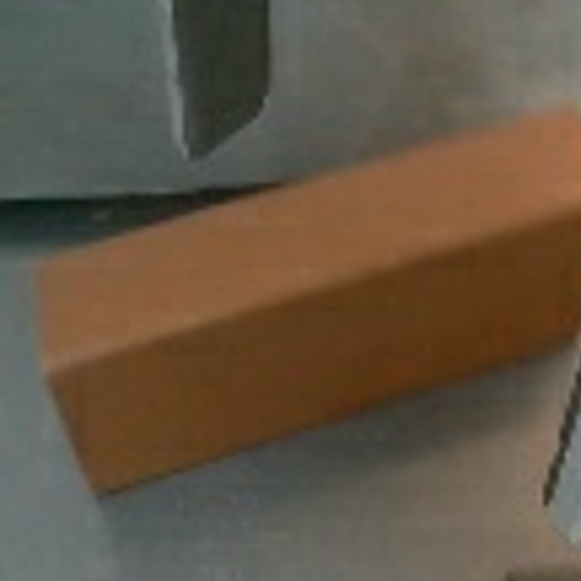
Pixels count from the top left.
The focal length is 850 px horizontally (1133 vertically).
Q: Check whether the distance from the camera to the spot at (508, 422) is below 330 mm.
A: yes
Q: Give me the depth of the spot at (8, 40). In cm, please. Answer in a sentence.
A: The z-distance from the camera to the spot at (8, 40) is 28.4 cm.
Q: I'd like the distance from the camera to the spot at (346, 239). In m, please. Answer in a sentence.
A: The estimated depth of the spot at (346, 239) from the camera is 0.218 m.
